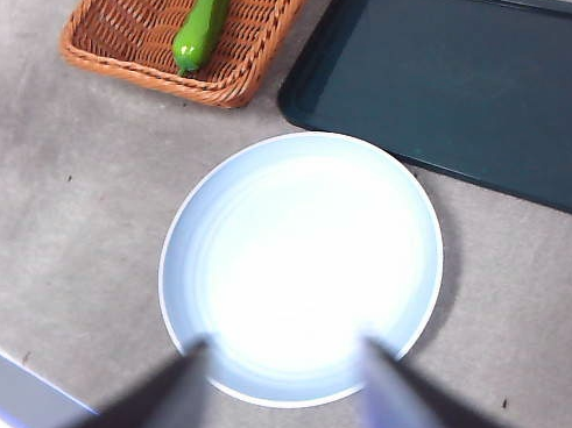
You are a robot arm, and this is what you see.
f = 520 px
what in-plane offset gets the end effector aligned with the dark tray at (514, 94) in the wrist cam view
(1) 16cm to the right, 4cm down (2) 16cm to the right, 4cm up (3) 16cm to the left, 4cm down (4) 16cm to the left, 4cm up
2
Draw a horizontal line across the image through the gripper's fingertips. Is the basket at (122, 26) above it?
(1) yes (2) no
1
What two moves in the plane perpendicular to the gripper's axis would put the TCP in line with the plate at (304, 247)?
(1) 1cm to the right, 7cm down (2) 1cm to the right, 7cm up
1
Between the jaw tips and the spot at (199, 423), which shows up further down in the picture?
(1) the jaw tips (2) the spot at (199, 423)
2
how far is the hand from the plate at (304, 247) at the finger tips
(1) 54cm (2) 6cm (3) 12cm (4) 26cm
4
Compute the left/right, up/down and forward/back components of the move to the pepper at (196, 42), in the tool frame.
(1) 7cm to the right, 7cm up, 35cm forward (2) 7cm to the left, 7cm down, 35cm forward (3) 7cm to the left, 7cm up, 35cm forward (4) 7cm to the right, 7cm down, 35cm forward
3
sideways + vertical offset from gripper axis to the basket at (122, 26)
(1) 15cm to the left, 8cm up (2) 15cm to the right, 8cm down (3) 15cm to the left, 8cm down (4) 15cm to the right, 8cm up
1
